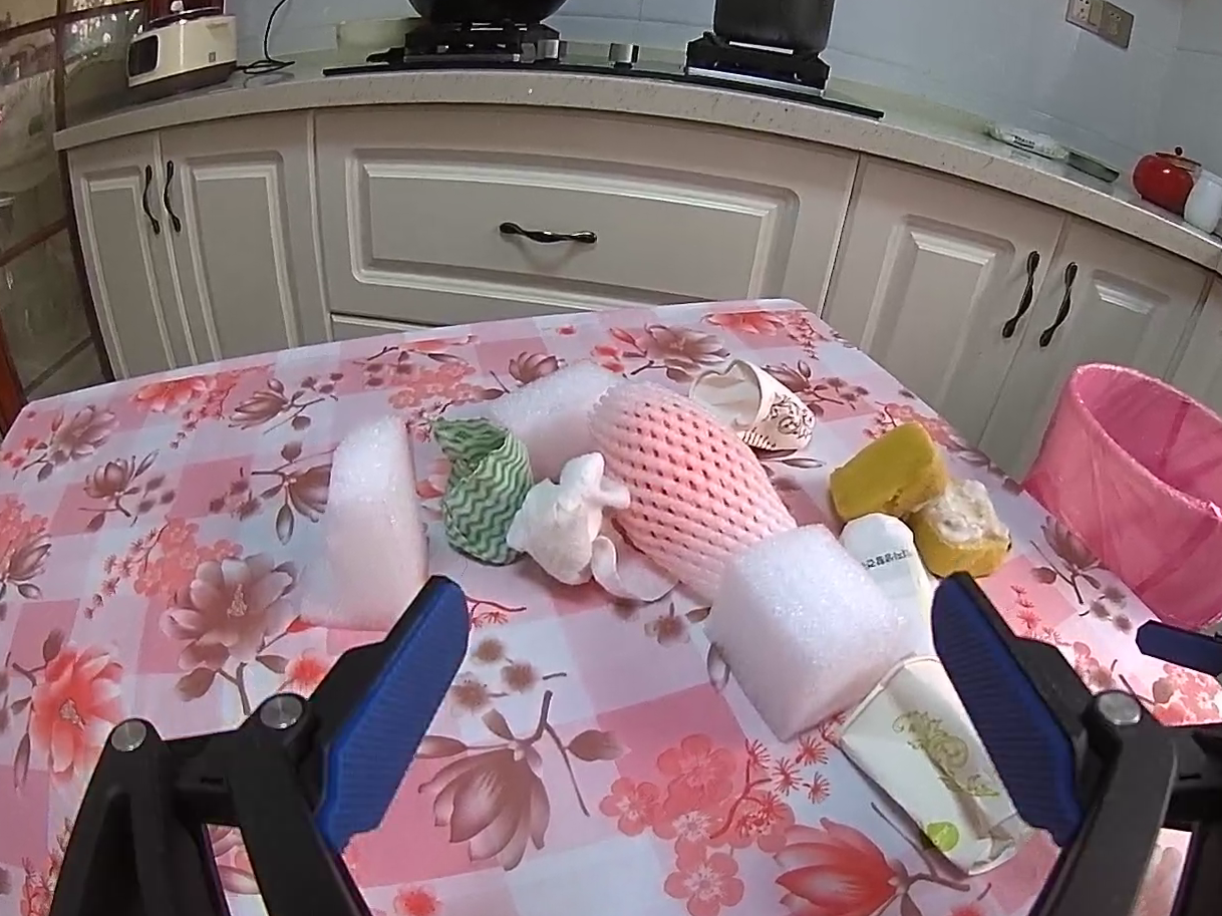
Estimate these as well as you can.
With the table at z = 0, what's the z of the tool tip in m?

0.143 m

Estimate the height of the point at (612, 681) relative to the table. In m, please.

0.000 m

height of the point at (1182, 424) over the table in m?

0.044 m

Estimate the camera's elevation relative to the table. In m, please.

0.244 m

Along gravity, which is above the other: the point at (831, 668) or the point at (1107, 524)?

The point at (831, 668)

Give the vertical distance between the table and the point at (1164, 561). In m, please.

0.026 m

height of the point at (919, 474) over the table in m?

0.052 m

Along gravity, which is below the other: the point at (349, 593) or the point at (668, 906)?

The point at (668, 906)

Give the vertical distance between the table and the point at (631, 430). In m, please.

0.066 m

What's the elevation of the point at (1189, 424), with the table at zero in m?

0.048 m

